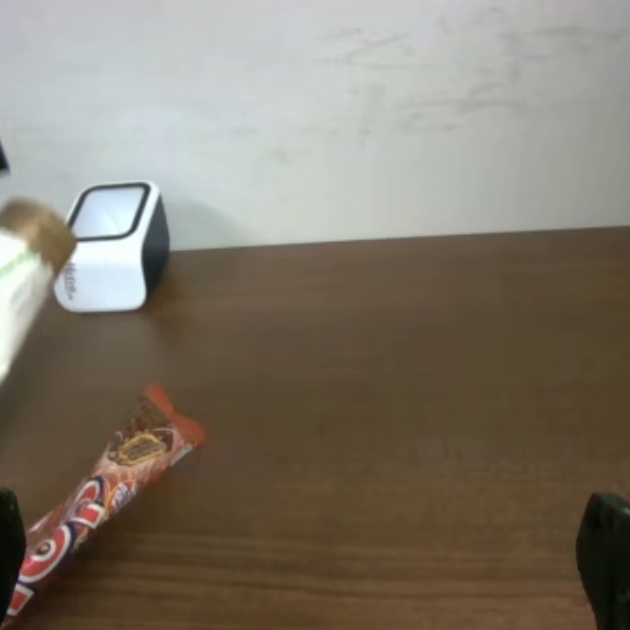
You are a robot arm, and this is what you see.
fingertip distance (the tan cap at column 28, row 217) (cm) = 28.5
